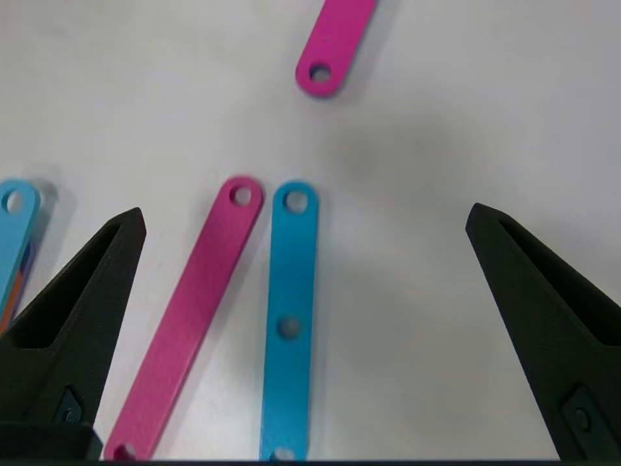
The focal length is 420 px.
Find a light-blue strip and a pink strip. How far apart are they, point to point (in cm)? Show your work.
Light-blue strip: pixel (290, 310), depth ≈ 16.6 cm
Pink strip: pixel (193, 310), depth ≈ 16.9 cm
Offset in the image plane ≈ 3.9 cm
Depth offset = 16.9 − 16.6 = 0.3 cm
Straight-line distance = √(offset in the image plane² + depth offset²) = √(3.9² + 0.3²) = 3.9 cm
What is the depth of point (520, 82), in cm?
17.8
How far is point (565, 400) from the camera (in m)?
0.084
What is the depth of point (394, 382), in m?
0.166
